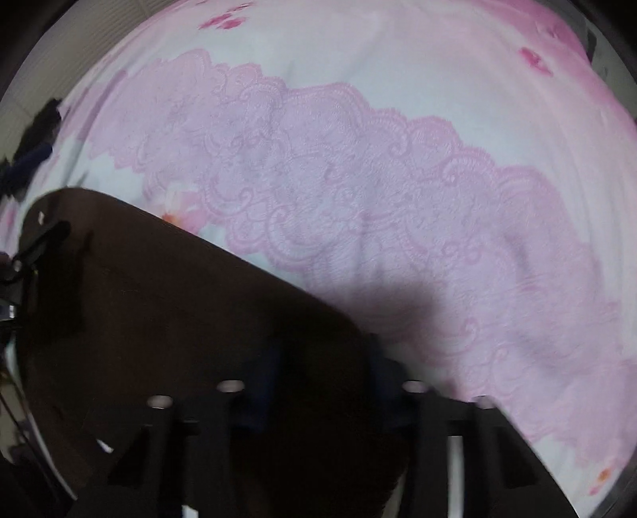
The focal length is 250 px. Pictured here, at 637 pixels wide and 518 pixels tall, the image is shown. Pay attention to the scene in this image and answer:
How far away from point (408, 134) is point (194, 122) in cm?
14.5

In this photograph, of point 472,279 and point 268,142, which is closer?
point 472,279

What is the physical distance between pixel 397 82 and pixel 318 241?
11.7cm

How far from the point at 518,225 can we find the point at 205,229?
170 mm

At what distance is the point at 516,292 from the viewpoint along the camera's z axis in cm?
9.3

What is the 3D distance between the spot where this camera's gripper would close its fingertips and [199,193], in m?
0.115

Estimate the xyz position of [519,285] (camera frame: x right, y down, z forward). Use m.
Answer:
(0.097, 0.006, 0.092)

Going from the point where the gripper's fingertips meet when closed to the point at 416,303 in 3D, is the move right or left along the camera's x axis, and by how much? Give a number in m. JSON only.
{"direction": "right", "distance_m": 0.041}

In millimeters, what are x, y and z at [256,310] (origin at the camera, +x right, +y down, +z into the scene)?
(-34, 19, 121)

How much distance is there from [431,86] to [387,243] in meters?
0.113

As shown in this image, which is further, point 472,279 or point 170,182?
point 170,182

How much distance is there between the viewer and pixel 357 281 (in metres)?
0.113

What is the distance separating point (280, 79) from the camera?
131 mm

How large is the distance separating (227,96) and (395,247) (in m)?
0.156

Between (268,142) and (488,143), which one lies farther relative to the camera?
(268,142)

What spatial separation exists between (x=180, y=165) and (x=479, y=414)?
20.5cm

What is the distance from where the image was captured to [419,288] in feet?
0.346

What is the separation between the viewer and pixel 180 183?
0.437ft

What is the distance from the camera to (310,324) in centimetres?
11.7

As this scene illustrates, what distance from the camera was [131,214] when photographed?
0.436 feet

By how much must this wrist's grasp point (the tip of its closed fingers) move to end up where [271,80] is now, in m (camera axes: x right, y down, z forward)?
(-0.038, -0.175, 0.002)

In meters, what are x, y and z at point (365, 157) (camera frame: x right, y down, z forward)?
(0.022, -0.060, 0.114)

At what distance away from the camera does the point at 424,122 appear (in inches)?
4.21

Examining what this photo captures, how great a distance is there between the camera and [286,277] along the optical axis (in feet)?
0.398
